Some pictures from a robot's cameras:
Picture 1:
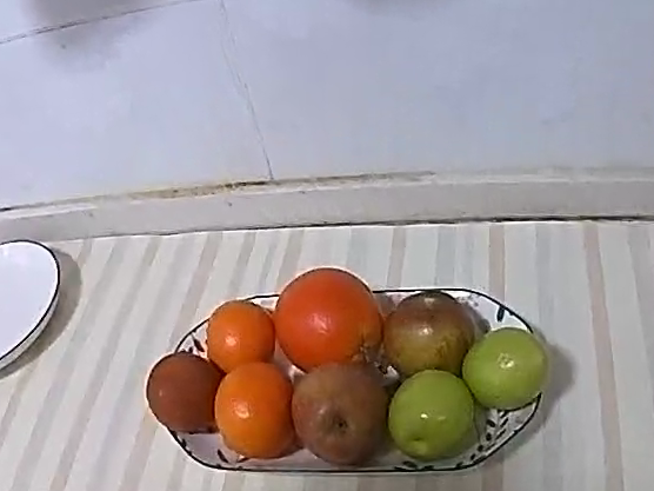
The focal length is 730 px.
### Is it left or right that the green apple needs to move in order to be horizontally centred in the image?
Left

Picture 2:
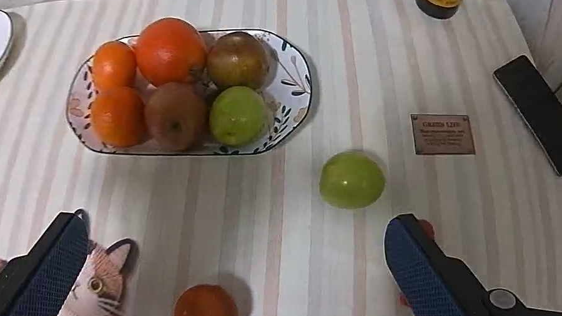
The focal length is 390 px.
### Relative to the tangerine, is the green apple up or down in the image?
Down

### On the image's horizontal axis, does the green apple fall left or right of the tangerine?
Right

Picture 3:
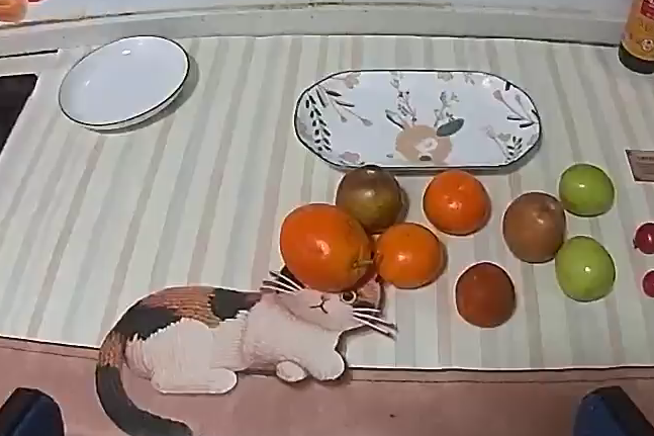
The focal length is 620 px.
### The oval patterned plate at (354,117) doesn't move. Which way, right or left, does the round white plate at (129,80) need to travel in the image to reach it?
Right

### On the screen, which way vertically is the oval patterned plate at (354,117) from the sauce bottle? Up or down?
Down

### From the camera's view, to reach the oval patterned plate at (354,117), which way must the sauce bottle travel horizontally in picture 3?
Left

